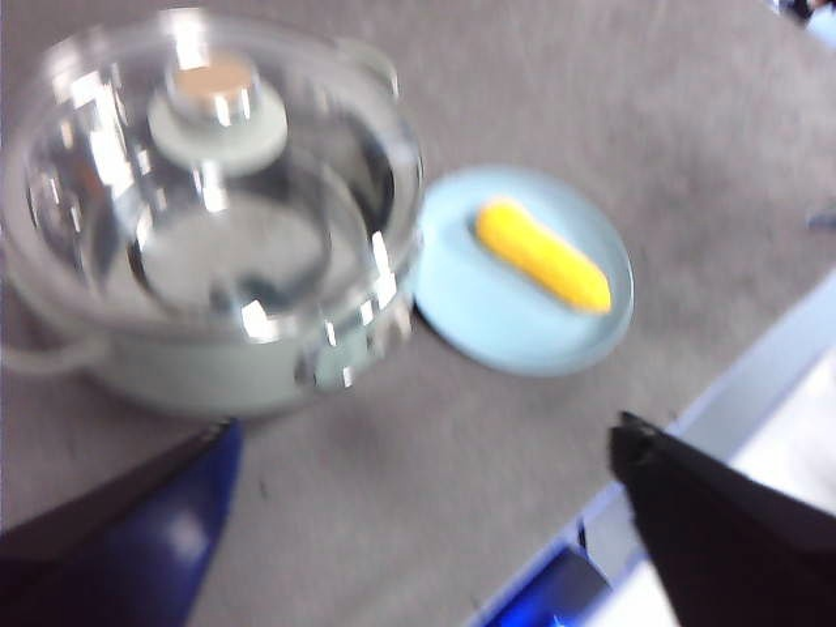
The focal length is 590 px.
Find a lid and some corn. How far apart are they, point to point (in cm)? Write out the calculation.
Lid: pixel (216, 216), depth ≈ 44.7 cm
Corn: pixel (542, 255), depth ≈ 48.1 cm
Offset across the image ≈ 25.4 cm
Depth offset = 48.1 - 44.7 = 3.4 cm
Distance = √(offset across the image² + depth offset²) = √(25.4² + 3.4²) = 25.6 cm
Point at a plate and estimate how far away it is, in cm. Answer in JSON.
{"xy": [457, 301], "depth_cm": 47.9}
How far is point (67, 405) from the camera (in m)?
0.395
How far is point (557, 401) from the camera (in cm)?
46.0
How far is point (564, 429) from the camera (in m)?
0.450
